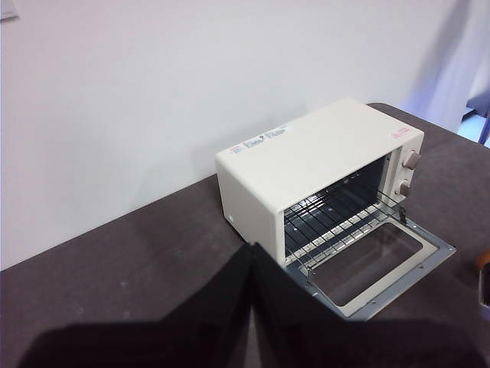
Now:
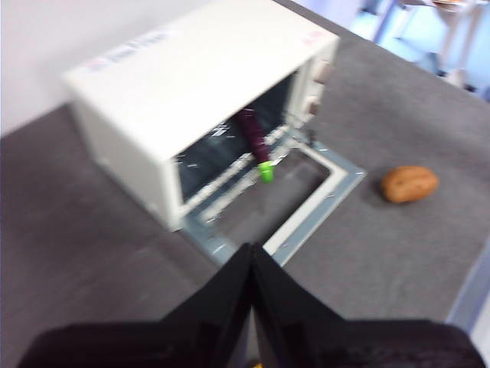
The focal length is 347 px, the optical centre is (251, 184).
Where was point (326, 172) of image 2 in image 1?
[418, 247]
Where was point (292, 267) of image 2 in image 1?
hidden
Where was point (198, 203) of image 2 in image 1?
[300, 256]
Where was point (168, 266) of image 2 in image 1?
hidden
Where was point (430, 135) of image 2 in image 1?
out of view
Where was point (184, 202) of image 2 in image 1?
[288, 254]
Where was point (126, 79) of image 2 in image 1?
[258, 158]
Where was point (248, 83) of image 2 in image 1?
[346, 164]
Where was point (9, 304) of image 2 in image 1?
[153, 314]
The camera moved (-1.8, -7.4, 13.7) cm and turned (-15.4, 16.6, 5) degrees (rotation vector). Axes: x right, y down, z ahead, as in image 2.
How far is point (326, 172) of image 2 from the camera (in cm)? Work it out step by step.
In image 1: (418, 247)
Lens distortion: small
With the camera's turn undone = (418, 247) rotated by (15.4, -16.6, -5) degrees = (306, 142)
Parallax in y = 142 - 172 = -30 px
Pixels from centre = 142 - 184 = -42 px
Depth = (focal length * move down - pixels from centre * move ahead) / parallax = (347 * (-7.4) - (-42) * 13.7) / (-30) = (-2567.8 - (-575.4)) / (-30) = -1992.4 / (-30) = 66.4 cm
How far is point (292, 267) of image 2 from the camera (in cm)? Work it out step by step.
In image 1: hidden, so can't triangulate
Estimated depth ≈ 54.6 cm
